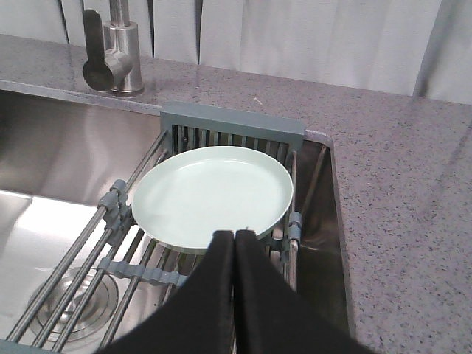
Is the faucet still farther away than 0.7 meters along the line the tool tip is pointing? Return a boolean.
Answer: false
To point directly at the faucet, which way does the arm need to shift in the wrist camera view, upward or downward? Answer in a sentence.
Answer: Head up to aim at the faucet.
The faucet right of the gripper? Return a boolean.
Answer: false
